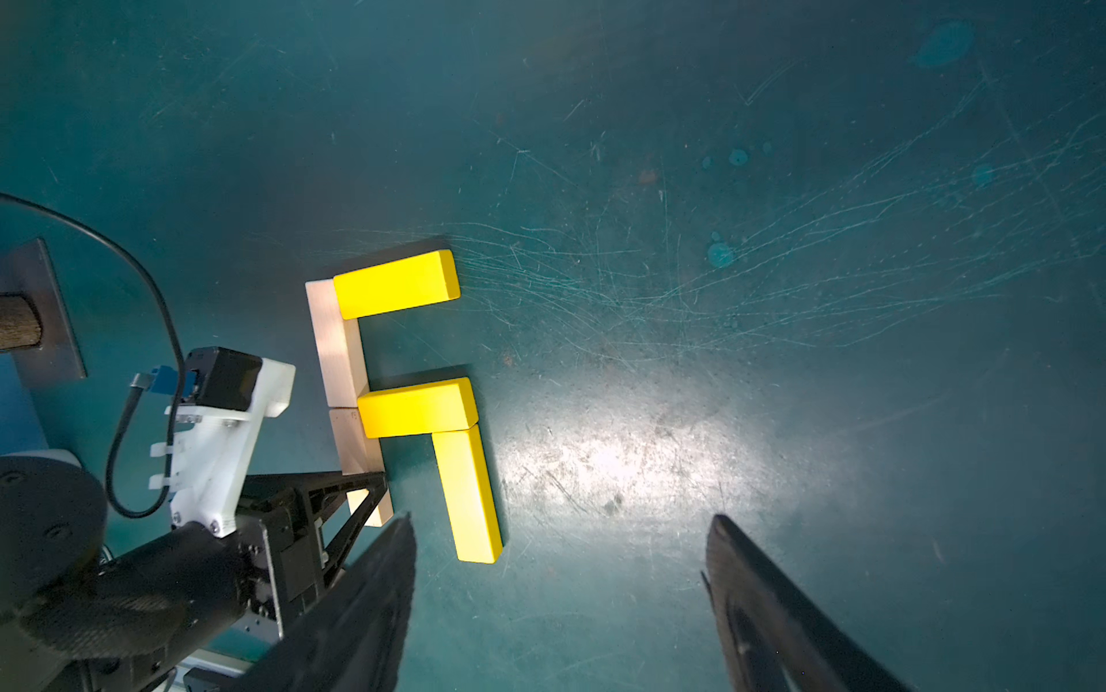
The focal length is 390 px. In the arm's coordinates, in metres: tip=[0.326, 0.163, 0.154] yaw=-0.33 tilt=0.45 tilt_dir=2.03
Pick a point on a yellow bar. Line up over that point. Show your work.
Yellow bar: at (412, 282)
Spot straight below the gripper: (631, 391)
Error right in the picture ≈ -0.137 m
Error up in the picture ≈ 0.059 m
Picture right, in the arm's axes = (cos(yaw), sin(yaw)) = (cos(-0.33), sin(-0.33)) = (0.946, -0.324)
Picture up, in the arm's axes = (-sin(yaw), cos(yaw)) = (0.324, 0.946)
Move = error right × picture right + error up × picture up = -0.137 × (0.946, -0.324) + 0.059 × (0.324, 0.946) = (-0.110, 0.100) m
New position = tip + move = (0.326, 0.163) + (-0.110, 0.100) = (0.216, 0.263) m
Length of the move = √((-0.110)² + 0.100²) = 0.149 m
Already lined up (within 0.02 m)? 0.149 ≥ 0.02, so no
